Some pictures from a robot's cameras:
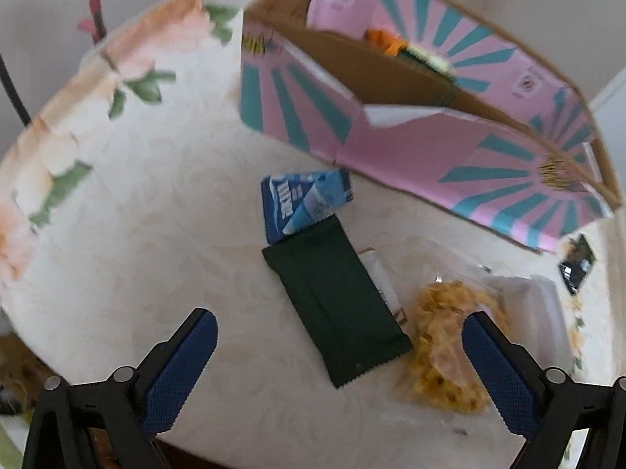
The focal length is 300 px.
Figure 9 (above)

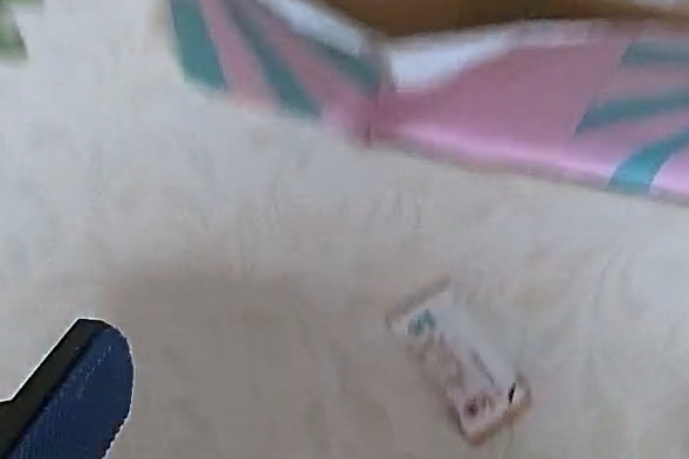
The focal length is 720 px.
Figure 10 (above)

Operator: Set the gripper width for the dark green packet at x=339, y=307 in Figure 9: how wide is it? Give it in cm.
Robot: I'd say 4.8cm.
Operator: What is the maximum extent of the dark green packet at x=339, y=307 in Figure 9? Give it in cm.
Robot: I'd put the dark green packet at x=339, y=307 in Figure 9 at 9.5cm.
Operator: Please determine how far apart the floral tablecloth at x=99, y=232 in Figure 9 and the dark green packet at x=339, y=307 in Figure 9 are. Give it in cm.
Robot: It's about 16.6cm.
